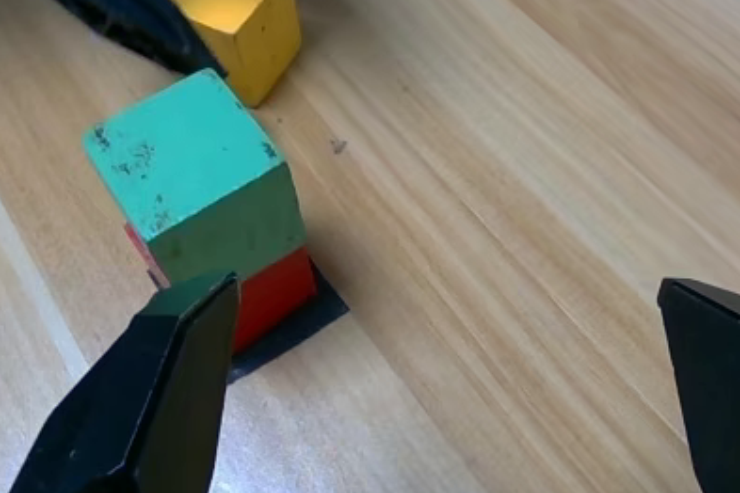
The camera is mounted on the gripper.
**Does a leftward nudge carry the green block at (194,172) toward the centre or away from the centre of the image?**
away from the centre

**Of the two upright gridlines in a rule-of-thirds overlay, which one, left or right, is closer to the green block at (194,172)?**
left

